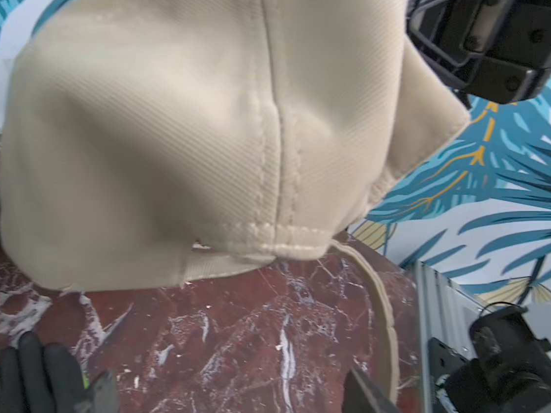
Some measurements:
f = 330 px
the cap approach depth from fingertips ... 34 millimetres.
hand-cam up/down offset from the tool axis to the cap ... 68 millimetres up.
